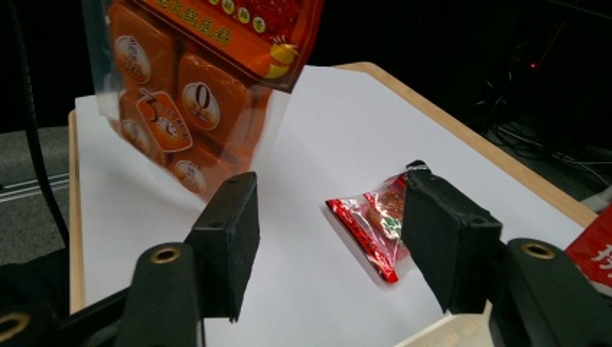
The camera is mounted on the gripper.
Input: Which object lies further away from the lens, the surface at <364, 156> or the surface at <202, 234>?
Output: The surface at <364, 156>
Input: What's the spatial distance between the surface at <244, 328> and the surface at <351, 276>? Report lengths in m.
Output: 0.107 m
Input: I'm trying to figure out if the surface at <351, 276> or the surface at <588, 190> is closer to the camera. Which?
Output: The surface at <351, 276>
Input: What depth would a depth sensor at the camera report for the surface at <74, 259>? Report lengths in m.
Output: 0.294 m
